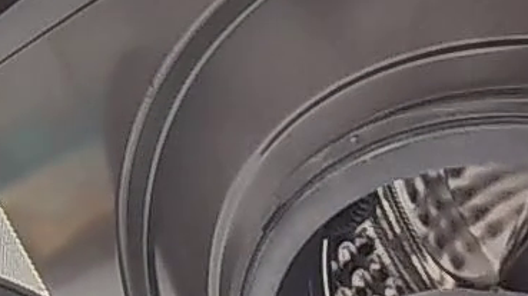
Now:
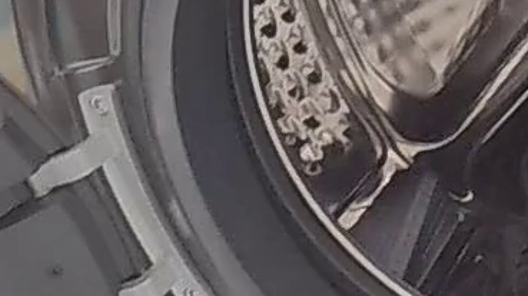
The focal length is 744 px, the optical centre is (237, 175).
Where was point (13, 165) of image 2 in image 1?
out of view
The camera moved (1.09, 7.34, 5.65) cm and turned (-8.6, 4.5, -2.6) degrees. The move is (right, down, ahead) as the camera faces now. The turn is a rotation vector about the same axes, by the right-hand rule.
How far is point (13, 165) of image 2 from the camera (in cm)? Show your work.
Match in image 1: out of view, so can't triangulate
Depth ≈ 32.9 cm
